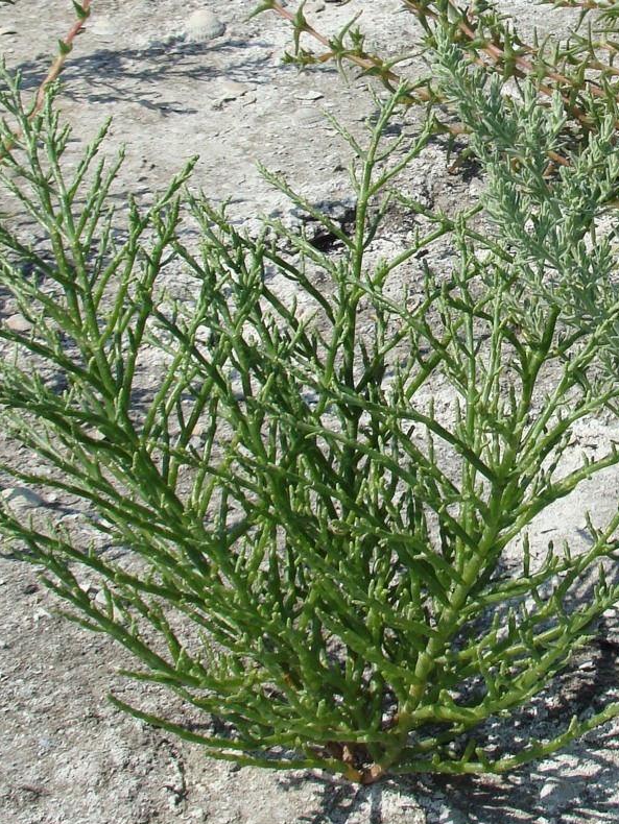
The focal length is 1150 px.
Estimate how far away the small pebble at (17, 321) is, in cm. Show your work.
Edges: (10, 315), (27, 331)
Physical size ≈ 5.0 cm
Size in the image = √((27 − 10)² + (331 − 315)²) = 23 px
Distance from the camera = focal length × physical size / size in the image = 1150 × 5.0 / 23 = 250.0 cm
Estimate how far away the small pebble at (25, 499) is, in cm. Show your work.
Edges: (4, 498), (43, 498)
Physical size ≈ 7.0 cm
Size in the image = 43 − 4 = 39 px
Distance from the camera = focal length × physical size / size in the image = 1150 × 7.0 / 39 = 206.4 cm
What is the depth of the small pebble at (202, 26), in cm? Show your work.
Edges: (183, 27), (226, 27)
Physical size ≈ 13.6 cm
Size in the image = 226 − 183 = 43 px
Distance from the camera = focal length × physical size / size in the image = 1150 × 13.6 / 43 = 363.7 cm
